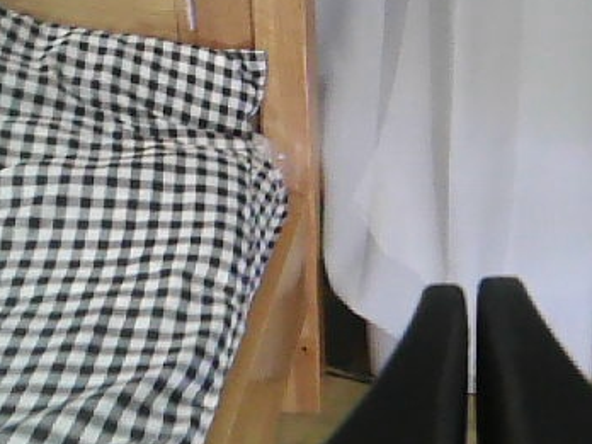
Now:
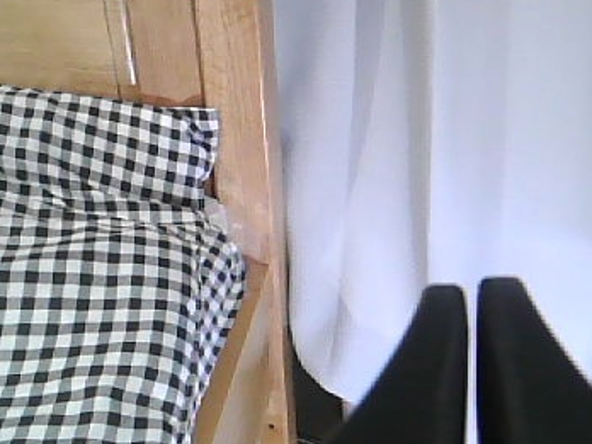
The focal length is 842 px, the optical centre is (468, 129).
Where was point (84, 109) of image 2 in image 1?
[149, 49]
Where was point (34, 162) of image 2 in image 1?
[107, 93]
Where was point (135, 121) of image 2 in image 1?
[193, 60]
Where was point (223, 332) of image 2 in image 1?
[270, 244]
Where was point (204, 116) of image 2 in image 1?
[253, 57]
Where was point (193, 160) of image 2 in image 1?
[243, 96]
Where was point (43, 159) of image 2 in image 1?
[115, 90]
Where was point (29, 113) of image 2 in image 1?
[102, 50]
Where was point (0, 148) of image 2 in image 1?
[78, 80]
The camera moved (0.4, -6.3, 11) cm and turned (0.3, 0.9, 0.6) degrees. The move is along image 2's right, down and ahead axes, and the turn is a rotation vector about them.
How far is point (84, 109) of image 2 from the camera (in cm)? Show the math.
In image 1: (149, 49)
Lens distortion: small
Without the rotation = (149, 49) rotated by (-0.3, -0.9, -0.6) degrees = (133, 56)
Shift in y = 56 - 109 = -53 px
Pixels from centre = 56 - 129 = -73 px
Depth = (focal length × move down - pixels from centre × move ahead) / shift = (842 × (-6.3) - (-73) × 11) / (-53) = (-5304.6 - (-803)) / (-53) = -4501.6 / (-53) = 84.9 cm
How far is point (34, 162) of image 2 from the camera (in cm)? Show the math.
In image 1: (107, 93)
Lens distortion: small
Without the rotation = (107, 93) rotated by (-0.3, -0.9, -0.6) degrees = (91, 101)
Shift in y = 101 - 162 = -61 px
Pixels from centre = 101 - 129 = -28 px
Depth = (focal length × move down - pixels from centre × move ahead) / shift = (842 × (-6.3) - (-28) × 11) / (-61) = (-5304.6 - (-308)) / (-61) = -4996.6 / (-61) = 81.9 cm
